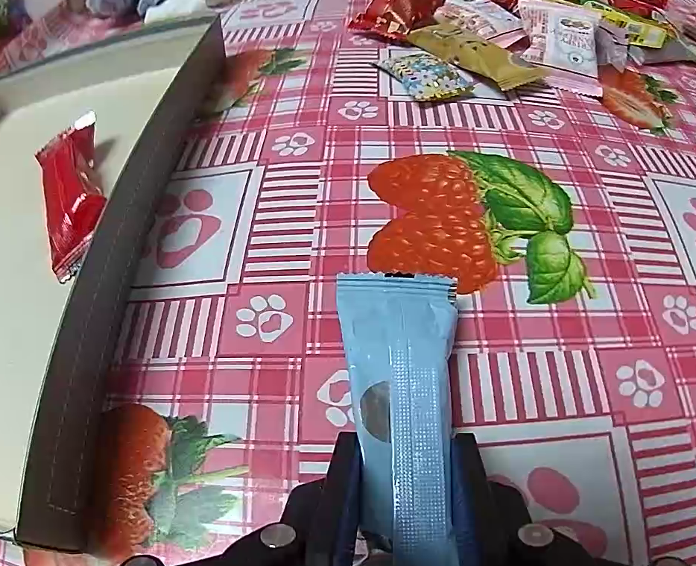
Has the red snack packet at x=71, y=195 got more than 10 cm of space between it and the camera? -> Yep
How long would a straight line from the spot at x=92, y=366 to the pink checked strawberry cloth at x=675, y=212 be? (Unit: centimeters) -> 24.7 cm
Which one is more in the foreground, the long light-blue plastic snack sachet at x=405, y=377 or the pink checked strawberry cloth at x=675, y=212? -> The long light-blue plastic snack sachet
Is the spot at x=258, y=400 more distant from the camera than 5.9 cm? -> Yep
distance camera the spot at x=92, y=366
(Unit: centimeters) -> 13.2 cm
i need the depth for the spot at x=529, y=435
(Unit: centimeters) -> 12.2 cm
